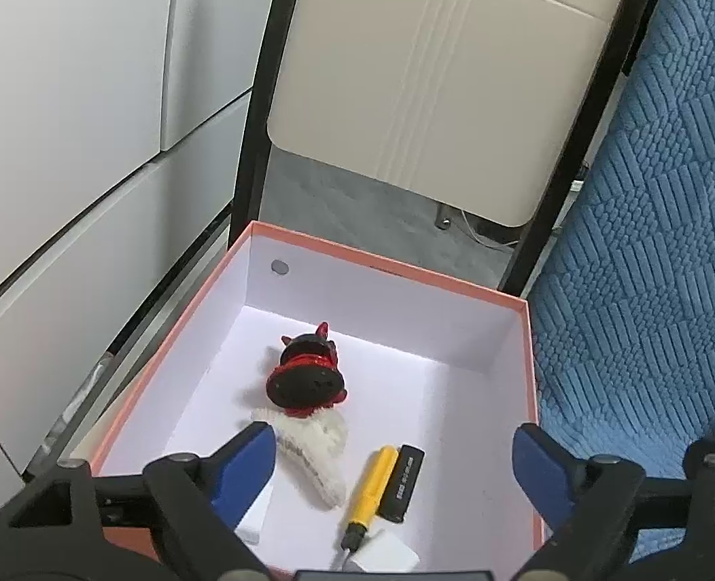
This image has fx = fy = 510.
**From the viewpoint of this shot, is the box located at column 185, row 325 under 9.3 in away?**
No

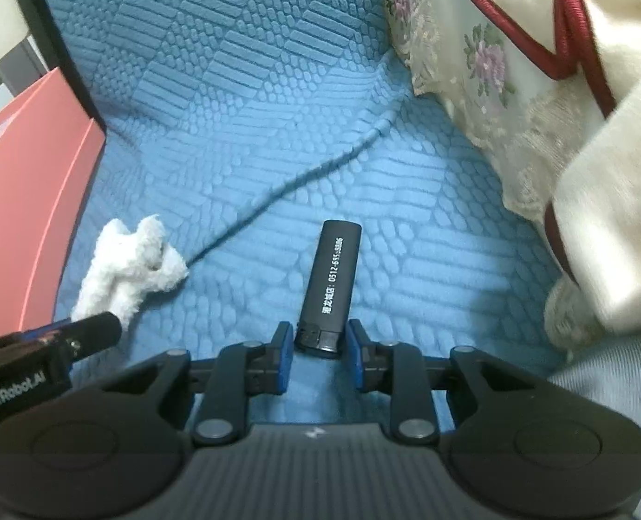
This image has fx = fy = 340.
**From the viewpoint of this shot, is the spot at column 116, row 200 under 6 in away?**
No

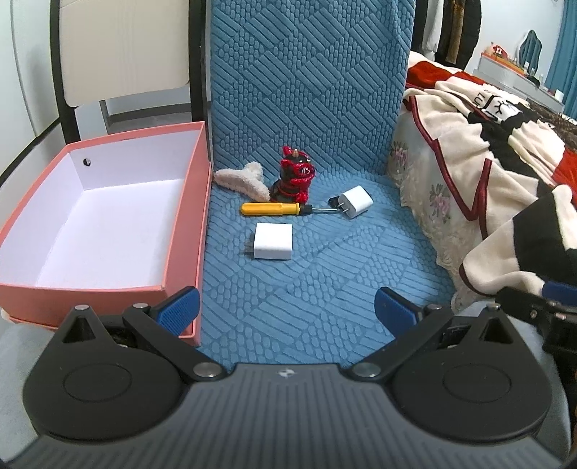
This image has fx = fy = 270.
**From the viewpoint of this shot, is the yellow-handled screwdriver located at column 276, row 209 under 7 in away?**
No

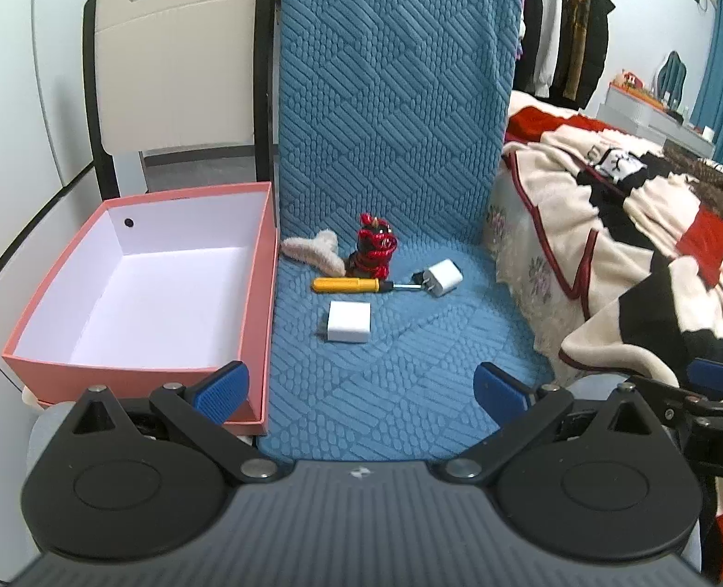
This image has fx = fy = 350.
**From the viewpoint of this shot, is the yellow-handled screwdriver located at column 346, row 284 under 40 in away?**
Yes

